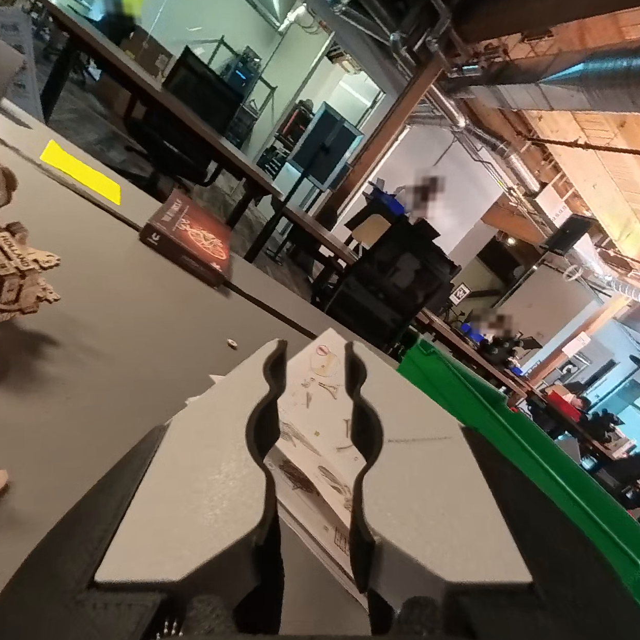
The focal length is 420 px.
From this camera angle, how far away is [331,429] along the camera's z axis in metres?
0.318

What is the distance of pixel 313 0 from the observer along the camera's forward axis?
5220 mm

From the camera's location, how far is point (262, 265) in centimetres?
408.4

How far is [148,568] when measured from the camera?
6.0 centimetres

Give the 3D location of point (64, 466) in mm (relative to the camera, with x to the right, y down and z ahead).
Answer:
(-104, 61, 163)

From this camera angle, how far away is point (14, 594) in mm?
56

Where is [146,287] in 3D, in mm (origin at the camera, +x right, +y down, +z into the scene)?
(-145, -24, 355)

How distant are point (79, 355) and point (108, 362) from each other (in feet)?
0.050

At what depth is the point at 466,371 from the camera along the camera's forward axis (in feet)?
1.692

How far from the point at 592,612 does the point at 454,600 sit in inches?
0.75

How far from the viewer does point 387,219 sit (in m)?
2.691

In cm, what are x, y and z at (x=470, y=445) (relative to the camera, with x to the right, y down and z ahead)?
(3.2, 2.7, 8.6)

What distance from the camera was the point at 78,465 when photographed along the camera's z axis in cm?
16.7

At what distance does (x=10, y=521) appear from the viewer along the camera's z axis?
0.433 ft
